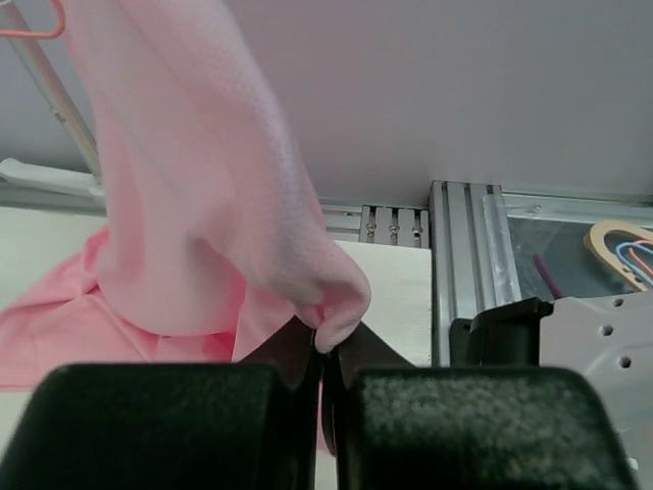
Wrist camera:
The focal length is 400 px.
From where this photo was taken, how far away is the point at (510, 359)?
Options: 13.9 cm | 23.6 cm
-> 23.6 cm
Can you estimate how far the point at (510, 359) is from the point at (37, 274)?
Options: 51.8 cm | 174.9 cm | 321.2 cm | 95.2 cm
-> 51.8 cm
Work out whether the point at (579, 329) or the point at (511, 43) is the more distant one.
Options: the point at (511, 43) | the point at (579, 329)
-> the point at (511, 43)
